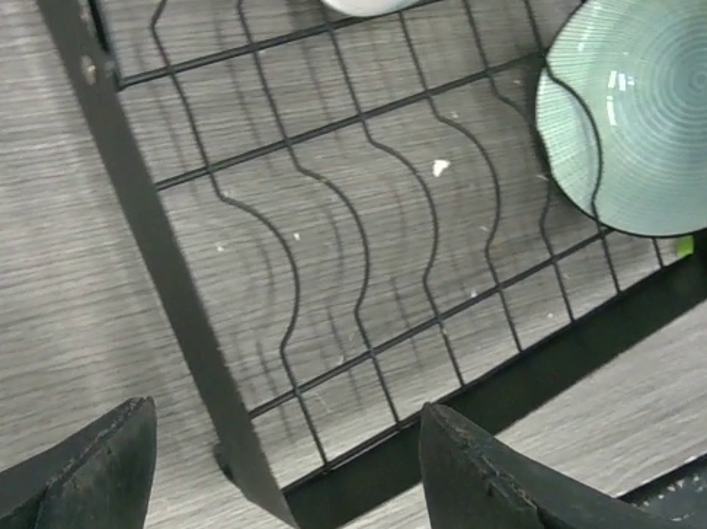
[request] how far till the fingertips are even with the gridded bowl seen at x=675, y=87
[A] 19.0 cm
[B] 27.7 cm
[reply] A
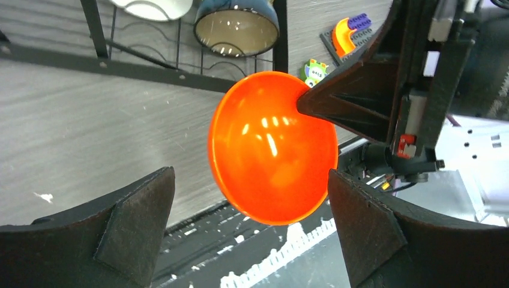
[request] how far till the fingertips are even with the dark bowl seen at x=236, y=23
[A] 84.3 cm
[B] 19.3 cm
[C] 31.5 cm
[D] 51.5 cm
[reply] C
